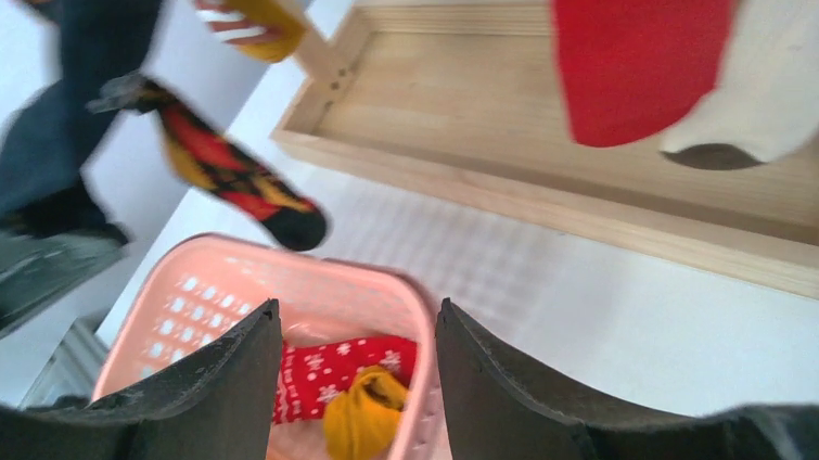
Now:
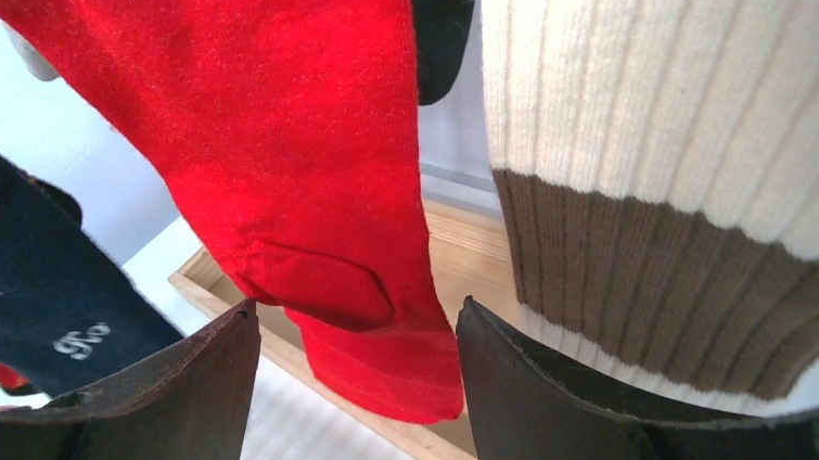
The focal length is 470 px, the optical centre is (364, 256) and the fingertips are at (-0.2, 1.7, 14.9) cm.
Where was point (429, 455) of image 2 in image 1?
[563, 211]
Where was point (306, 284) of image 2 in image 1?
out of view
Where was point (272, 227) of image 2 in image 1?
out of view
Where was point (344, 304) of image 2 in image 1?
out of view
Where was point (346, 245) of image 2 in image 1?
out of view
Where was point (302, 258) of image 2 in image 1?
out of view
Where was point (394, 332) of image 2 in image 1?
out of view
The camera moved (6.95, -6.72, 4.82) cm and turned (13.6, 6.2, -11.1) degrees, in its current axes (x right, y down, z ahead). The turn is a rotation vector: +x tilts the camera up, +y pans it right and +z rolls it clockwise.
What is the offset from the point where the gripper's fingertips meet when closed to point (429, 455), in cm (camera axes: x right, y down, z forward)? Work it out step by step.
In image 1: (563, 211)
Lens distortion: small
With the camera's turn undone = (563, 211) rotated by (-13.6, -6.2, 11.1) degrees = (502, 356)
Shift in y = 356 - 455 = -99 px
Pixels from centre = 356 - 256 = 100 px
Depth = (focal length * move down - pixels from centre * move ahead) / shift = (470 * (-6.72) - 100 * 4.82) / (-99) = (-3158.4 - 482) / (-99) = -3640.4 / (-99) = 36.8 cm
Right of the camera = (x - centre x) * depth / focal length = (429 - 364) * 36.8 / 470 = 5.1 cm
Down from the camera = (y - centre y) * depth / focal length = (455 - 256) * 36.8 / 470 = 15.6 cm
From the fingertips = (right, down, depth) - fingertips = (5.1, 15.6, 36.8) - (-0.2, 1.7, 14.9) = (5.3, 13.9, 21.9) cm
If I closed now, would that point be between the fingertips? no
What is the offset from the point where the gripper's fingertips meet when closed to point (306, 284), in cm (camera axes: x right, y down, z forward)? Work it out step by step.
In image 1: out of view, so can't triangulate
Estimated depth: about 14.1 cm
Right of the camera = (x - centre x) * depth / focal length = (306 - 364) * 14.1 / 470 = -1.7 cm
Down from the camera = (y - centre y) * depth / focal length = (284 - 256) * 14.1 / 470 = 0.8 cm
From the fingertips = (right, down, depth) - fingertips = (-1.7, 0.8, 14.1) - (-0.2, 1.7, 14.9) = (-1.5, -0.9, -0.8) cm
If I closed now, would that point be between the fingertips? maybe
